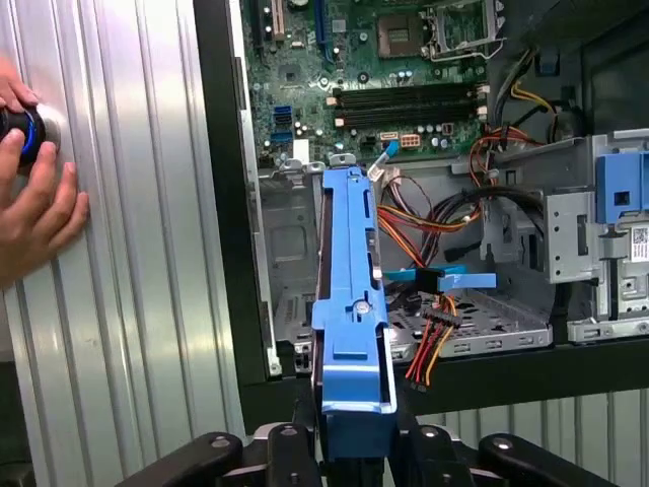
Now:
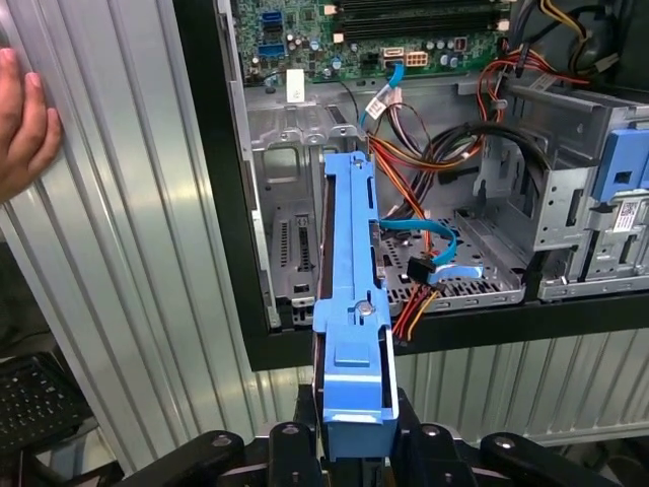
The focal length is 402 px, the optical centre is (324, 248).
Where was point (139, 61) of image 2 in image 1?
[166, 152]
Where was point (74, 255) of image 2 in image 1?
[73, 341]
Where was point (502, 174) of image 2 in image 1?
[506, 239]
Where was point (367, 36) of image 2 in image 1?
[365, 123]
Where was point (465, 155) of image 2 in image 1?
[467, 219]
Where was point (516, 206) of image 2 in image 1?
[527, 268]
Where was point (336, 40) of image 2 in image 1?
[337, 124]
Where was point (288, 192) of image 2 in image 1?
[296, 271]
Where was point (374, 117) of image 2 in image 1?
[375, 180]
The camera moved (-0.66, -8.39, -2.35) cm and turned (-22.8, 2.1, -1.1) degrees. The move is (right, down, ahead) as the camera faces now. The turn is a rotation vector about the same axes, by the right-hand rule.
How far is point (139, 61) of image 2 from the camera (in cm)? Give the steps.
Match in image 1: (166, 152)
Lens distortion: small
Corrected for the turn = (166, 152) rotated by (22.8, -2.1, 1.1) degrees = (117, -55)
Parallax in y = -55 - 61 = -116 px
Pixels from centre = -55 - 248 = -303 px
Depth = (focal length * move down - pixels from centre * move ahead) / parallax = (402 * (-8.39) - (-303) * (-2.35)) / (-116) = (-3372.78 - 712.05) / (-116) = -4084.83 / (-116) = 35.2 cm
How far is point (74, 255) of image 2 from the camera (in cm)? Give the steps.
Match in image 1: (73, 341)
Lens distortion: small
Corrected for the turn = (73, 341) rotated by (22.8, -2.1, 1.1) degrees = (54, 174)
Parallax in y = 174 - 255 = -81 px
Pixels from centre = 174 - 248 = -74 px
Depth = (focal length * move down - pixels from centre * move ahead) / parallax = (402 * (-8.39) - (-74) * (-2.35)) / (-81) = (-3372.78 - 173.9) / (-81) = -3546.68 / (-81) = 43.8 cm
